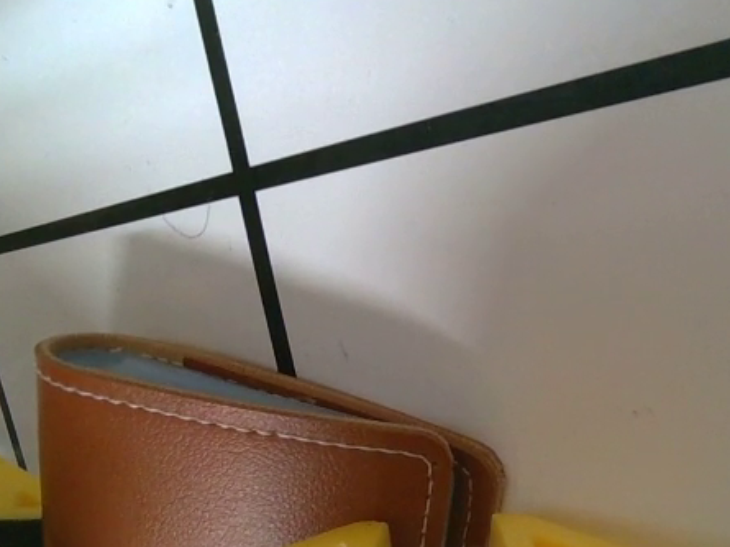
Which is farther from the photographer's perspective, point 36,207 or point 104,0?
point 36,207

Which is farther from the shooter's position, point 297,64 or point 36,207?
point 36,207

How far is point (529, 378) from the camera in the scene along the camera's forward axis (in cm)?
8.6

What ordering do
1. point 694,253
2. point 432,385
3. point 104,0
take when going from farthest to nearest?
point 104,0
point 432,385
point 694,253

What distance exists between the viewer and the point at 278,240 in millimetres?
107

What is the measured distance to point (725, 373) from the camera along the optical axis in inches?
2.82

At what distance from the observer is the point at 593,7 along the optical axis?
2.89 inches

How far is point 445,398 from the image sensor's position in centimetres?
9.4

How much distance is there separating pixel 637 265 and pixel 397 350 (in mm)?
38

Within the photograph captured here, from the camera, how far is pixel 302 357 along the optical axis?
0.359ft

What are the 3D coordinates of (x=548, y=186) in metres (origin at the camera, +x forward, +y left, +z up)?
(0.080, -0.023, 0.011)

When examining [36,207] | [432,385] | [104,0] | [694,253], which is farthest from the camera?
[36,207]

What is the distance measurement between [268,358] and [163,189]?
0.036 m

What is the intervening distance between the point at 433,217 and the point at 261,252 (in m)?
0.033

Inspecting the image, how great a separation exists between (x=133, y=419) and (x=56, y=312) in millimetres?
58

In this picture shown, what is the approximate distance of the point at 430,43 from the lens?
86 millimetres

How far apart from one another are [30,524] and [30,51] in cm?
9.1

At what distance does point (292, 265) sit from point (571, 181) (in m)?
0.048

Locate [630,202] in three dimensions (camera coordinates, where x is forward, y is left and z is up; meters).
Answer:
(0.075, -0.031, 0.008)

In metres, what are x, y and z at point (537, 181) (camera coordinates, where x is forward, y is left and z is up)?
(0.081, -0.022, 0.012)

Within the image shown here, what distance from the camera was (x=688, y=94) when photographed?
69 millimetres

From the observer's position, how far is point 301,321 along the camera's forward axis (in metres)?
0.108
